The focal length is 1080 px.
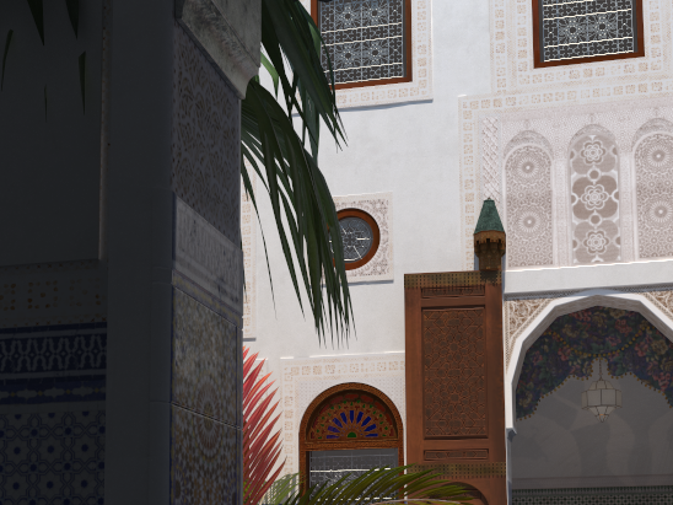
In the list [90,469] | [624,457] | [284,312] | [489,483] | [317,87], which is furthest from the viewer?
[624,457]

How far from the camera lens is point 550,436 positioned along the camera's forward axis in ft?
27.2

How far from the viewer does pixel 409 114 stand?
6834 millimetres

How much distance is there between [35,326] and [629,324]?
511 cm

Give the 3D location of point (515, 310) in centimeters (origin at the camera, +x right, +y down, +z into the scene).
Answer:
(105, 34, 631)

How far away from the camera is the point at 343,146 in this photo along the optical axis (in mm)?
6885

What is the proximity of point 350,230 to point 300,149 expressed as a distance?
7.29 m

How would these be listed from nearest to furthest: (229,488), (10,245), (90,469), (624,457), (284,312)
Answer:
(229,488) → (90,469) → (10,245) → (284,312) → (624,457)

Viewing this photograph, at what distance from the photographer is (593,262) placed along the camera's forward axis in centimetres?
628

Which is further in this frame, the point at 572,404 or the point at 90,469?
the point at 572,404

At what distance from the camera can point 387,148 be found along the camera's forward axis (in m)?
6.81

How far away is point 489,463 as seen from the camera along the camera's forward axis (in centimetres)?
603

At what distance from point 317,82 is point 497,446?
4077 mm

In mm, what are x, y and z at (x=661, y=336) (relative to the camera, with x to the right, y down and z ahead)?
(1932, 490, 6351)

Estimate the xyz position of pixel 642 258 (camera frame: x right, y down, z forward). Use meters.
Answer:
(1.76, 0.04, 6.22)

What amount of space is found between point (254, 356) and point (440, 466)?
1.23 meters

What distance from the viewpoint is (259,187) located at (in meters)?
6.95

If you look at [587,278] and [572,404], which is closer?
[587,278]

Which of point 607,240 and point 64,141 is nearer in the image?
point 64,141

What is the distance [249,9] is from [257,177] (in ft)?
17.0

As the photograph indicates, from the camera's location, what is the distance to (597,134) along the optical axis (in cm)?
650

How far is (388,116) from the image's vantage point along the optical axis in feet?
22.5

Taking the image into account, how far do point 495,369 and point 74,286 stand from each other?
461 centimetres
